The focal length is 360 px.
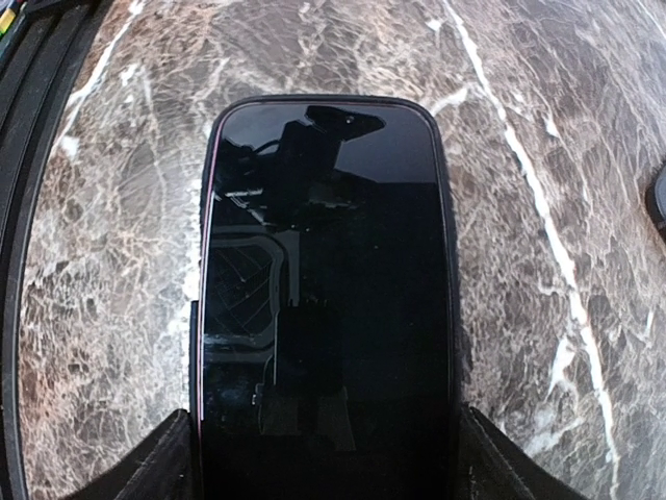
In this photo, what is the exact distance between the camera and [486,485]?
5.6 centimetres

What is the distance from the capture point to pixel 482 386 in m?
0.10

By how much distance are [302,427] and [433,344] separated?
42 millimetres

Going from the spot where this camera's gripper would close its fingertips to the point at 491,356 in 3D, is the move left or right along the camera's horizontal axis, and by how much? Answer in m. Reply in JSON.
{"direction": "right", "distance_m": 0.054}

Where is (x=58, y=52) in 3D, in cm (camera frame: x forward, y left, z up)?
(13.6, 14.4, 10.8)

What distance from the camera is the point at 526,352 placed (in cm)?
10.3

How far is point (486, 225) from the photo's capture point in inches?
4.49

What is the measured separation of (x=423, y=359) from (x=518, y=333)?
0.133ft

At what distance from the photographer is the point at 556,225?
115mm

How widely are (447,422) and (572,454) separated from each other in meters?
0.06

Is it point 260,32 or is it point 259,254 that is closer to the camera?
point 259,254

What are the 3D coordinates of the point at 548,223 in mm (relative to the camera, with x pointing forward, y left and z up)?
(115, -84, 10)

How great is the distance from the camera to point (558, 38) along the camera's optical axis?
0.14 m

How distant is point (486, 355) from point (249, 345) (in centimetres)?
7.4

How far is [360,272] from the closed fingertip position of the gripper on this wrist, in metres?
0.05

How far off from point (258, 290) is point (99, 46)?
0.509ft

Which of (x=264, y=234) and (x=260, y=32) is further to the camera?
(x=260, y=32)

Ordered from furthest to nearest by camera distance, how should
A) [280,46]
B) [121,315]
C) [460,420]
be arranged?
[280,46]
[121,315]
[460,420]

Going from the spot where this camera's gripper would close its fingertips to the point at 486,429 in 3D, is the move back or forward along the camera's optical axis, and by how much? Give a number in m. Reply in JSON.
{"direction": "back", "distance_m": 0.021}

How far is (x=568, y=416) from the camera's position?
9.7 centimetres

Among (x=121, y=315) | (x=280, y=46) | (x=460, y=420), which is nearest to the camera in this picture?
(x=460, y=420)

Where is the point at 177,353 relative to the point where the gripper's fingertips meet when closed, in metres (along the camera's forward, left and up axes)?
(0.009, 0.046, 0.020)

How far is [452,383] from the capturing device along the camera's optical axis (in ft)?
0.30

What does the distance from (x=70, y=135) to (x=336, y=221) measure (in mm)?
122

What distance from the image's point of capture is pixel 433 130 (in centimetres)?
11.1

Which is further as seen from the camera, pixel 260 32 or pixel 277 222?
pixel 260 32

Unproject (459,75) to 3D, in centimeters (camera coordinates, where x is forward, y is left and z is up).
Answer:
(13.1, -5.7, 7.4)
